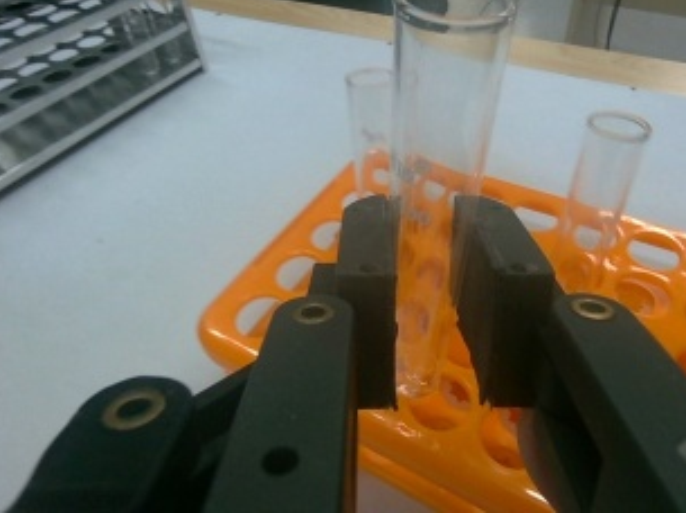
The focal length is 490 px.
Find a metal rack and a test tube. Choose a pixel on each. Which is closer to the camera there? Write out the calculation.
Metal rack: pixel (43, 59), depth ≈ 31.0 cm
Test tube: pixel (619, 131), depth ≈ 11.9 cm
Comparison: 11.9 < 31.0
Answer: test tube
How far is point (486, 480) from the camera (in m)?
0.13
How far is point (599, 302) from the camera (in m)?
0.08
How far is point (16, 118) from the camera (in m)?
0.29
